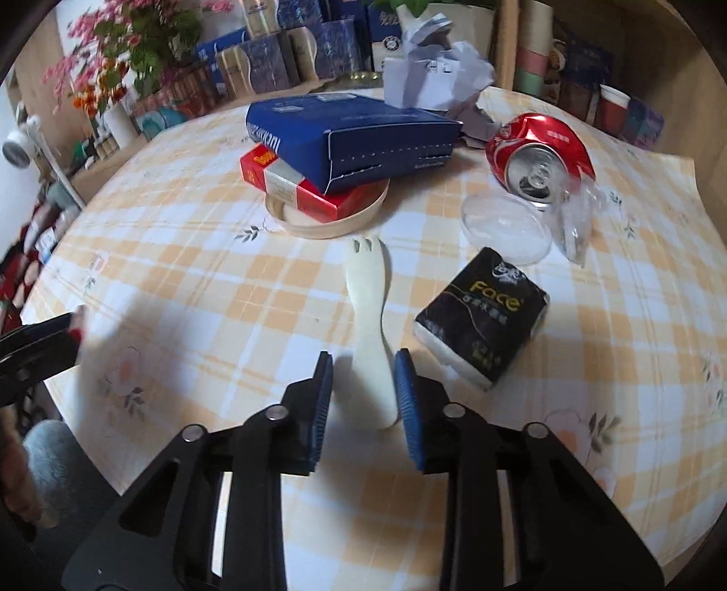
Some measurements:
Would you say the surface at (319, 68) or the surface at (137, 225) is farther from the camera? the surface at (319, 68)
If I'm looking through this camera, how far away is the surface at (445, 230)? 176 millimetres
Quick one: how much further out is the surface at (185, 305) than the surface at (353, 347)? 26 millimetres
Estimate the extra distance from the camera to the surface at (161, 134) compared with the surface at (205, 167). 187 millimetres
